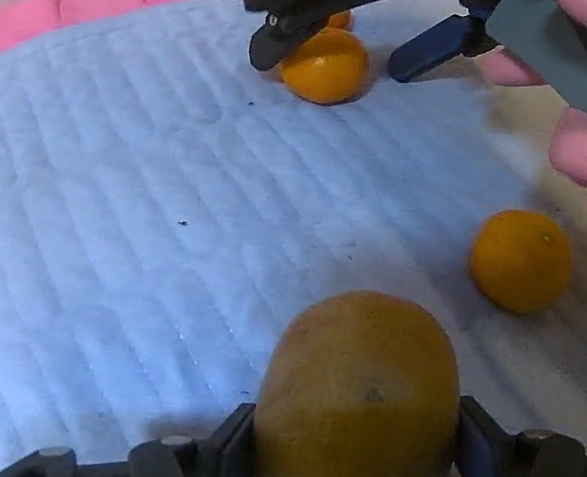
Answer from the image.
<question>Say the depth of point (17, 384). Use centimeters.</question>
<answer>approx. 16.2cm</answer>
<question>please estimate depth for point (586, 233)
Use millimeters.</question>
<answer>approx. 231mm</answer>
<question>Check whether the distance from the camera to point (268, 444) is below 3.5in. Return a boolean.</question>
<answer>false</answer>
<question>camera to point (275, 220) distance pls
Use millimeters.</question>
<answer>approx. 212mm</answer>
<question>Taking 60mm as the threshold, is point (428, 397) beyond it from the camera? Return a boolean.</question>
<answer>true</answer>
